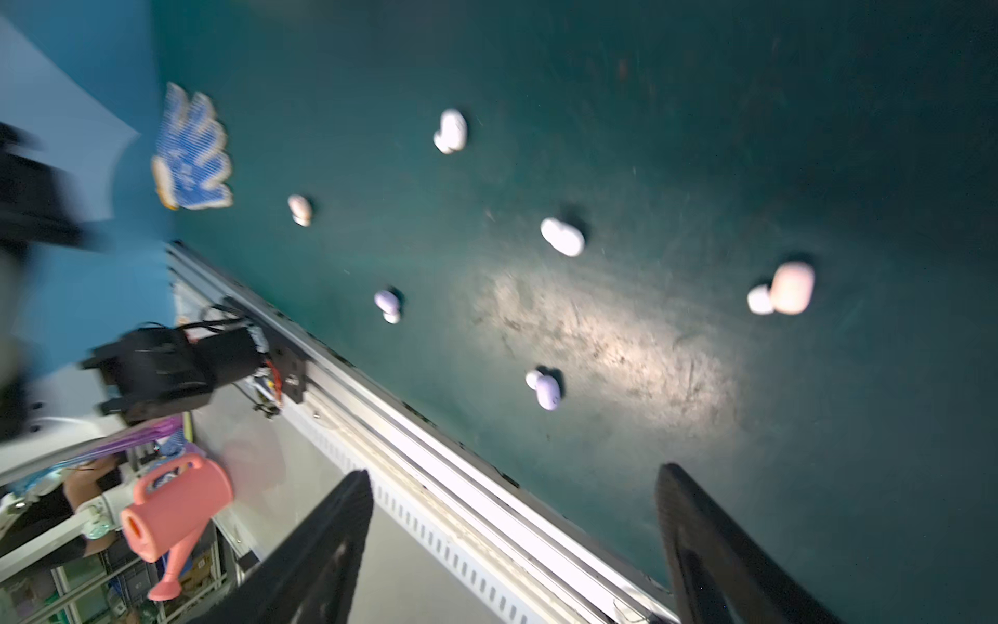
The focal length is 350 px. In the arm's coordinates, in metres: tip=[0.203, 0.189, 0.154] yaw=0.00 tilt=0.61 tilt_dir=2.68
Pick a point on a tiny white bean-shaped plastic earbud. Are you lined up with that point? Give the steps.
Tiny white bean-shaped plastic earbud: at (566, 239)
Where the gripper would land, going straight down: (622, 328)
Gap right in the picture ≈ -0.033 m
Gap up in the picture ≈ 0.051 m
Picture right, in the arm's axes = (cos(yaw), sin(yaw)) = (cos(0.00), sin(0.00)) = (1.000, 0.000)
Picture up, in the arm's axes = (-sin(yaw), cos(yaw)) = (0.000, 1.000)
Move = gap right × picture right + gap up × picture up = -0.033 × (1.000, 0.000) + 0.051 × (0.000, 1.000) = (-0.033, 0.051) m
New position = tip + move = (0.203, 0.189) + (-0.033, 0.051) = (0.170, 0.240) m
Distance to move = √((-0.033)² + 0.051²) = 0.061 m
Lined up (within 0.02 m)? 0.061 ≥ 0.02, so no
